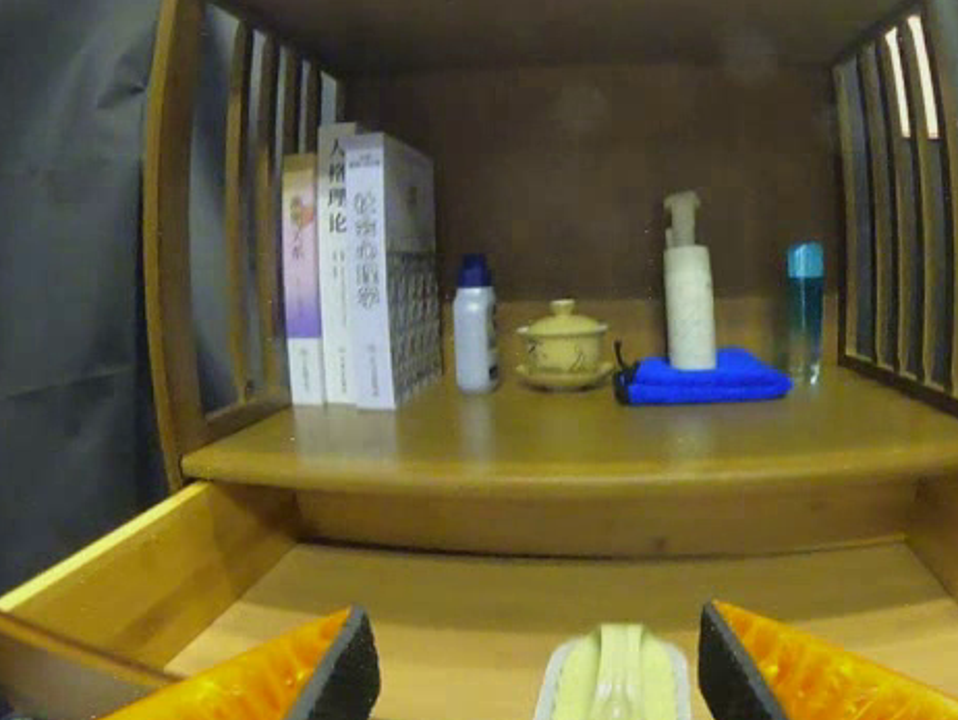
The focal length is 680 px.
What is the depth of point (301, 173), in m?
0.54
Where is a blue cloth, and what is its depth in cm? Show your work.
Position in the image: (654, 382)
Endpoints: (616, 380), (780, 373)
Size in pixels = √((780 − 616)² + (380 − 373)²) = 164 px
True size ≈ 13.6 cm
Depth = focal length × true size ÷ size in pixels = 680 × 13.6 ÷ 164 = 56.4 cm
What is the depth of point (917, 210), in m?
0.47
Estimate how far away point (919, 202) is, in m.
0.47
